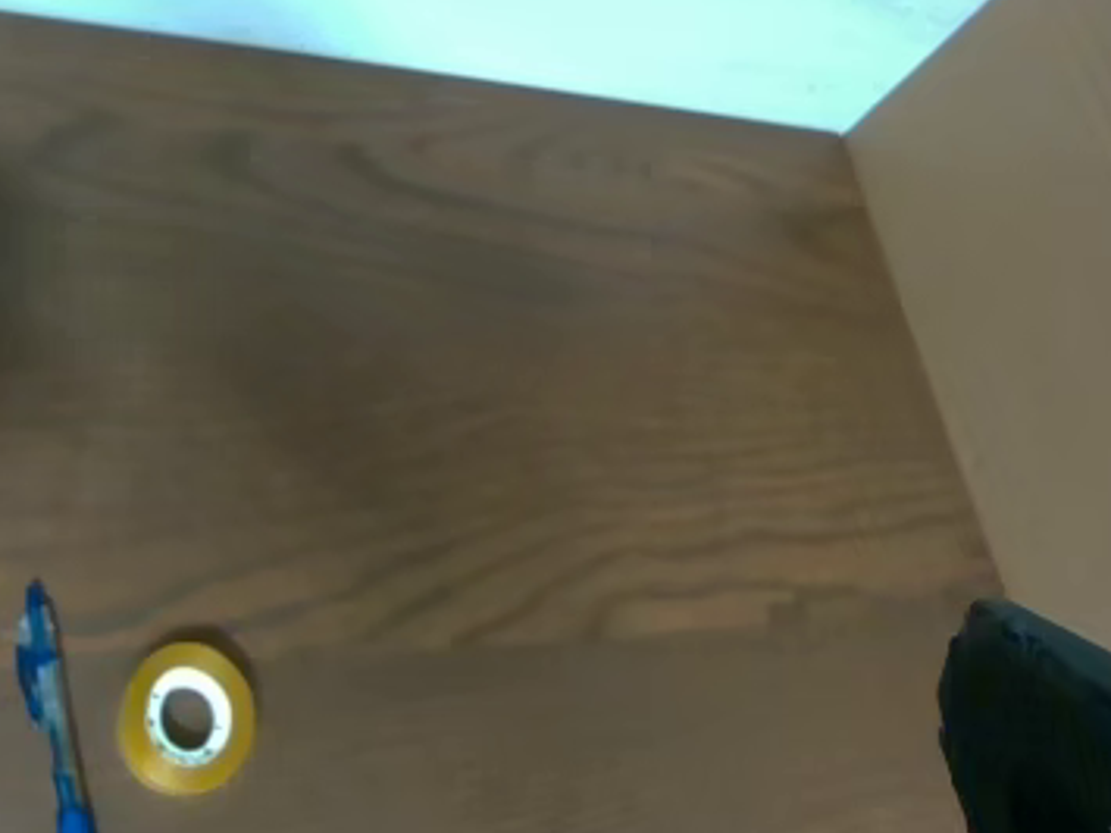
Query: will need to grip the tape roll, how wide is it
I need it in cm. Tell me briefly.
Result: I'd estimate 5.4 centimeters.
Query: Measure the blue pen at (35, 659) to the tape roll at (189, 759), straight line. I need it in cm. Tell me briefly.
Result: Close to 7.5 centimeters.
